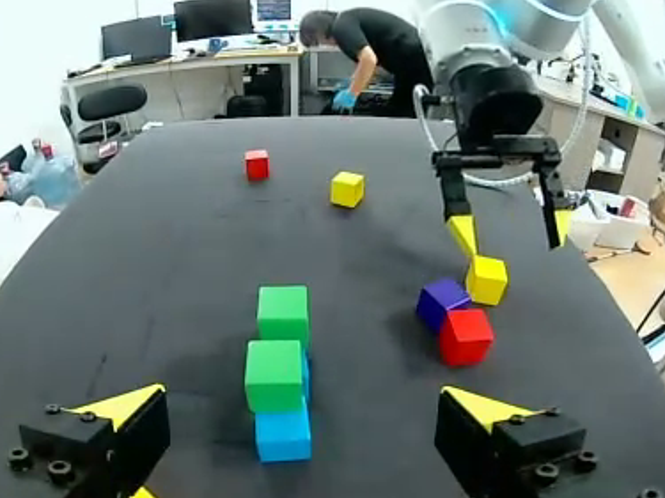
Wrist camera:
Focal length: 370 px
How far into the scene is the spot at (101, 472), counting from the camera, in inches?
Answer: 2.2in
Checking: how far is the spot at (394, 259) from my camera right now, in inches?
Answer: 14.5in
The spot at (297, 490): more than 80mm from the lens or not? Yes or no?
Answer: yes
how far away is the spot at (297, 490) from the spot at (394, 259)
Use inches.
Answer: 9.4in
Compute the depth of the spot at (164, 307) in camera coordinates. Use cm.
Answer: 29.7cm
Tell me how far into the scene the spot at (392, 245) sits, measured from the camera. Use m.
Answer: 0.387m
